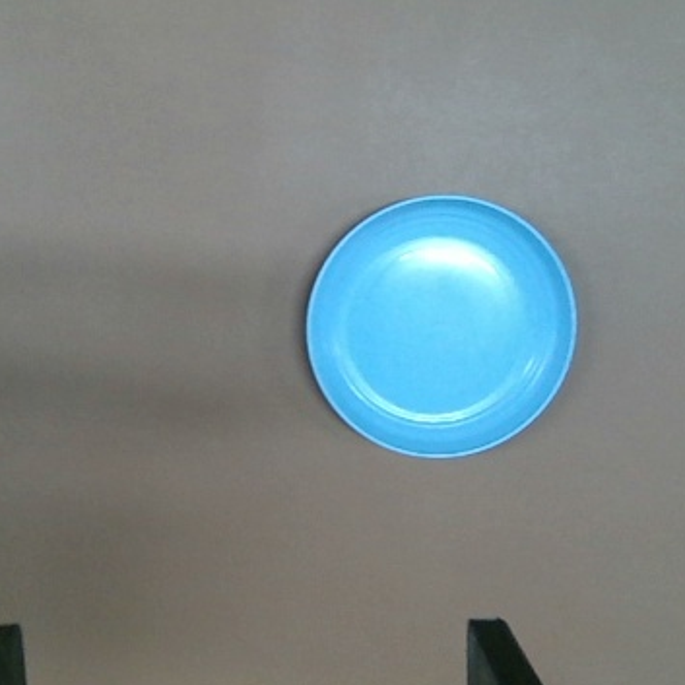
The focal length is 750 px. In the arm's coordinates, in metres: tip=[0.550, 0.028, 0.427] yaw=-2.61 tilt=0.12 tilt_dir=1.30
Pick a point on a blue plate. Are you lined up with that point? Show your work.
Blue plate: at (441, 317)
Spot straight below the gripper: (323, 330)
Error right in the picture ≈ 0.088 m
Error up in the picture ≈ 0.008 m
Picture right, in the arm's axes = (cos(yaw), sin(yaw)) = (cos(-2.61), sin(-2.61)) = (-0.862, -0.507)
Picture up, in the arm's axes = (-sin(yaw), cos(yaw)) = (0.507, -0.862)
Move = error right * picture right + error up * picture up = 0.088 * (-0.862, -0.507) + 0.008 * (0.507, -0.862) = (-0.072, -0.052) m
Target = tip + move = (0.550, 0.028) + (-0.072, -0.052) = (0.478, -0.024) m
Distance to move = sqrt((-0.072)^2 + (-0.052)^2) = 0.089 m
Lined up (within 0.02 m)? 0.089 >= 0.02, so no
